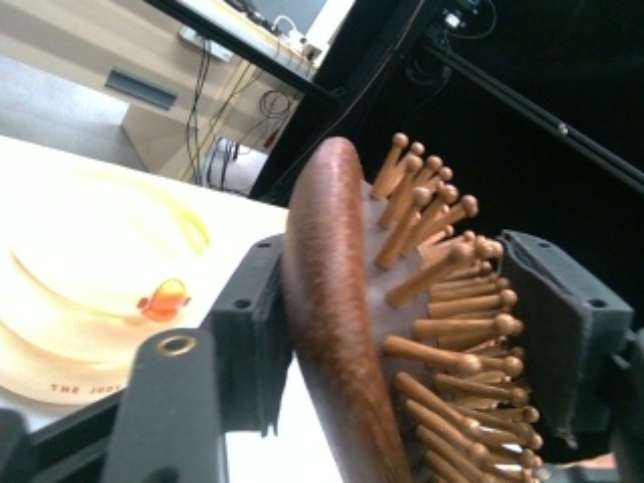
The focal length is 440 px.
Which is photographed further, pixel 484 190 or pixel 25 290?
pixel 484 190

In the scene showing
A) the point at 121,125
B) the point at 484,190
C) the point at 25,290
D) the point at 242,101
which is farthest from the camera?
the point at 121,125

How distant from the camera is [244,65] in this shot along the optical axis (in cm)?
151.4

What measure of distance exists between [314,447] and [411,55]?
1.371 metres

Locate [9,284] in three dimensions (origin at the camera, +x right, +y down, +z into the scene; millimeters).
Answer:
(-138, 19, 203)

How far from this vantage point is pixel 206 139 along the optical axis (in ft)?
5.442

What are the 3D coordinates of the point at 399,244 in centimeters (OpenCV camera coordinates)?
(1.8, 0.1, 10.0)

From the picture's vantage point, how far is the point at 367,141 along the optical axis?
1.527 meters

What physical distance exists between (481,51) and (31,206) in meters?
1.420

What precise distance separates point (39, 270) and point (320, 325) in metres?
0.170

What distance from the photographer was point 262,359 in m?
0.082

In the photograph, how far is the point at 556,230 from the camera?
3.733 feet

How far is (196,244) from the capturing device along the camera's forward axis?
245 millimetres

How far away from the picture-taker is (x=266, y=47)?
4.858ft

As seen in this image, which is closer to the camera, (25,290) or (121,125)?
(25,290)

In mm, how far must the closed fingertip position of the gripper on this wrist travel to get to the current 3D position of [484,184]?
1290

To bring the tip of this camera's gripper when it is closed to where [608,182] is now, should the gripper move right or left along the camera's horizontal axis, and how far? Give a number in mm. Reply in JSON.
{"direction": "right", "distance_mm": 706}

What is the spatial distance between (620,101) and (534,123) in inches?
8.21

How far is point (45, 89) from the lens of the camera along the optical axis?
6.076 ft

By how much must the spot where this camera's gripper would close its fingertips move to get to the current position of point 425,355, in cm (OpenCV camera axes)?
(0.2, 1.5, -2.9)

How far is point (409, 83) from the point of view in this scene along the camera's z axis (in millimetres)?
1458

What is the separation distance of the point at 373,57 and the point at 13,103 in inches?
50.84

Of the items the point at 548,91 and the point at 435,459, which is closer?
the point at 435,459

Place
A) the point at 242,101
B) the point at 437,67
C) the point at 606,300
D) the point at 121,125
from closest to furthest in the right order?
the point at 606,300 < the point at 437,67 < the point at 242,101 < the point at 121,125

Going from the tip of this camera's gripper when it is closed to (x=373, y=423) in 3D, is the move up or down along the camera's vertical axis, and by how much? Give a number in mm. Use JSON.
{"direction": "down", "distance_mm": 22}

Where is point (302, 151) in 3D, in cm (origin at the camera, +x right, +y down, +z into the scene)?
(-6.2, -30.4, 149.4)

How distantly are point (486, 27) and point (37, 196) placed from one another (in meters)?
1.451
